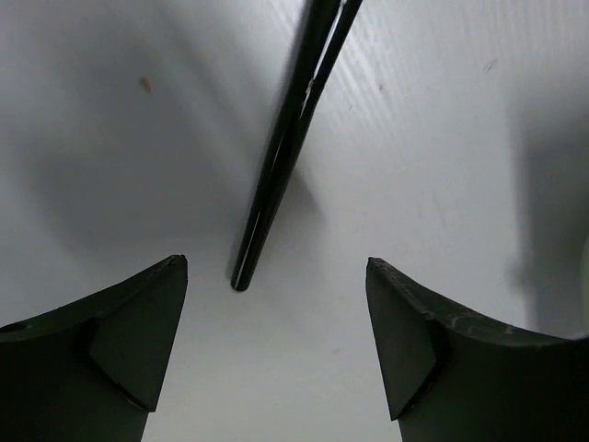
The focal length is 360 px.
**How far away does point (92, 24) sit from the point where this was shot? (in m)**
0.135

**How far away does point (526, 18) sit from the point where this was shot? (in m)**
0.156

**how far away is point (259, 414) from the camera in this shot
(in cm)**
27.5

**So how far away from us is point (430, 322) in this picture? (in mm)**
81

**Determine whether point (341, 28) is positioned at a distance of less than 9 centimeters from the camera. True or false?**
false

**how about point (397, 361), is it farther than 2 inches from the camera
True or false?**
true

